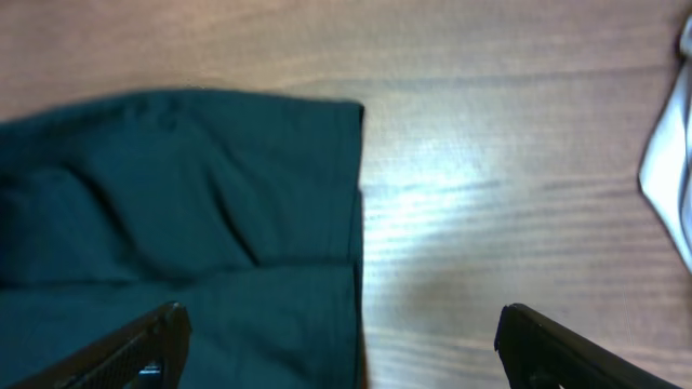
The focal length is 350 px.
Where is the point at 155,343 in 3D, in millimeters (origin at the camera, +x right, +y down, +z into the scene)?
(-42, 34, 78)

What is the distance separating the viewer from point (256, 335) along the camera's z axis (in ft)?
1.014

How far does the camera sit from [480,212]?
0.925 feet

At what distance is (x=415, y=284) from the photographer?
287mm

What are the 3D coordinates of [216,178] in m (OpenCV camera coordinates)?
(-0.122, -0.014, 0.340)

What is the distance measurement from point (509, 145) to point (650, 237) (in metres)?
0.117

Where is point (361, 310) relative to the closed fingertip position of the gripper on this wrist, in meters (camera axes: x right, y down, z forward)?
(0.016, 0.064, 0.200)

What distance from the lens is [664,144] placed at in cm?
24.6

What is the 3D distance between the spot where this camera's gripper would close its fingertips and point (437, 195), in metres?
0.214

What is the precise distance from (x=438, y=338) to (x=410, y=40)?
0.255 m

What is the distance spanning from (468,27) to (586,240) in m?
0.198

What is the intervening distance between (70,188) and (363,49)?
1.125 ft

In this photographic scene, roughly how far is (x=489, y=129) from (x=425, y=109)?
2.16 inches

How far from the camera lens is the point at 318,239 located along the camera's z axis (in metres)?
0.310

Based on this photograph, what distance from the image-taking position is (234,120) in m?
0.344

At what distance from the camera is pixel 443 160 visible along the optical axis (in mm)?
294

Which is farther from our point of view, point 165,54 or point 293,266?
point 165,54

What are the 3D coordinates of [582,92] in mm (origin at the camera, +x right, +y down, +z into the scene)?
(189, -80, 274)

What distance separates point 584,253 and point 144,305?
1.274 ft

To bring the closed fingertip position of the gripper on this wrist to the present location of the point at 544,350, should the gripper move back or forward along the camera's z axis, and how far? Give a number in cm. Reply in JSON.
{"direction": "back", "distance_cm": 2.1}

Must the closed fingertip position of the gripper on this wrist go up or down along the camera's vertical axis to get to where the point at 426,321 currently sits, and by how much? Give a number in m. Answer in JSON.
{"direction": "down", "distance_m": 0.069}

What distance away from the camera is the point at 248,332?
12.25 inches

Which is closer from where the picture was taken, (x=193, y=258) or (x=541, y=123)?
(x=541, y=123)

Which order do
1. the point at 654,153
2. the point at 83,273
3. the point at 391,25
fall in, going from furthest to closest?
1. the point at 83,273
2. the point at 391,25
3. the point at 654,153

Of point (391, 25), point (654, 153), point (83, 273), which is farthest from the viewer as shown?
point (83, 273)

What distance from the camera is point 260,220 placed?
0.324 metres

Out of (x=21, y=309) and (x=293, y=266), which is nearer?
(x=293, y=266)
